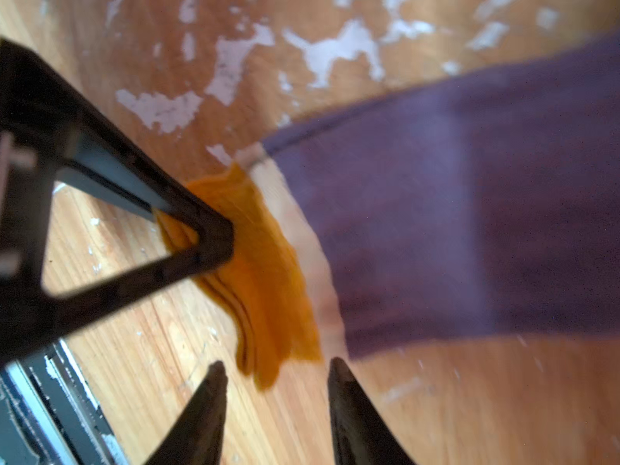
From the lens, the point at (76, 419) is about sixteen centimetres away.
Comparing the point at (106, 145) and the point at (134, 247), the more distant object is the point at (134, 247).
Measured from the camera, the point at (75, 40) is ten centimetres away.
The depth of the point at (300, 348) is thirteen centimetres.
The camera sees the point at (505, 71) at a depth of nine centimetres.
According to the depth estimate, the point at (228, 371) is fourteen centimetres from the camera.
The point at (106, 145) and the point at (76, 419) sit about twenty centimetres from each other.
